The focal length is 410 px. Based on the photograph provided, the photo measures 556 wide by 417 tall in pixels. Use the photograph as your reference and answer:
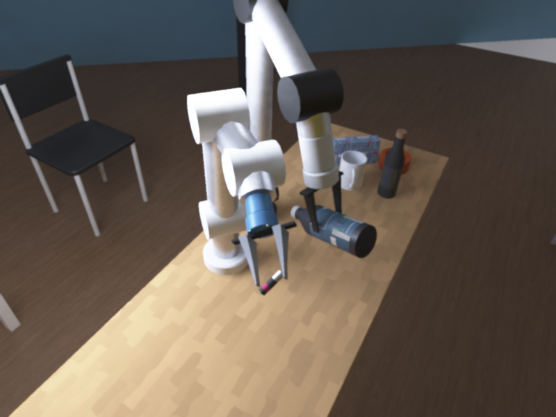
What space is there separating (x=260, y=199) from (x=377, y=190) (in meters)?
0.703

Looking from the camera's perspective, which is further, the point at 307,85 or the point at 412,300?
the point at 412,300

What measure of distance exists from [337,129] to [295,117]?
0.991 metres

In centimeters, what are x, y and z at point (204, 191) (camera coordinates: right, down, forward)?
(-48.8, -11.3, 274.2)

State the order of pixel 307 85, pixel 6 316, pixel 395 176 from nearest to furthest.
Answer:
pixel 307 85, pixel 395 176, pixel 6 316

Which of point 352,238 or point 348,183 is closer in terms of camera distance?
point 352,238

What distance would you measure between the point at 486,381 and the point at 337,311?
1204mm

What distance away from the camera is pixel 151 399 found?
32.54 inches

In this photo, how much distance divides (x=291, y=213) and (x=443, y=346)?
1372 mm

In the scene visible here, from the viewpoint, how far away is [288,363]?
0.892 m

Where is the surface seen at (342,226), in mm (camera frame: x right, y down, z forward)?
(129, 36, 815)

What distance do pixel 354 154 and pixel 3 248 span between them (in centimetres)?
206.4

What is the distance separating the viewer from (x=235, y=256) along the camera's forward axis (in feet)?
3.537

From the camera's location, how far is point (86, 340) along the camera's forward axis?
6.182 feet

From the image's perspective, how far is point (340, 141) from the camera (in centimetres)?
141.9

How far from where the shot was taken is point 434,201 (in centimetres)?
272.9

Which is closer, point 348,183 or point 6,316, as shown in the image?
point 348,183

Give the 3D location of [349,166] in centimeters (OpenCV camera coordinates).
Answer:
(22.6, -13.4, 130.8)

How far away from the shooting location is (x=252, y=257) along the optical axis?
2.408 ft

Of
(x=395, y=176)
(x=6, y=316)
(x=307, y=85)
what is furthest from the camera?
(x=6, y=316)

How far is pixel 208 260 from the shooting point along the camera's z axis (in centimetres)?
106.7

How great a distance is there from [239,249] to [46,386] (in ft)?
1.679

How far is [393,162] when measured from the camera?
124.9 centimetres
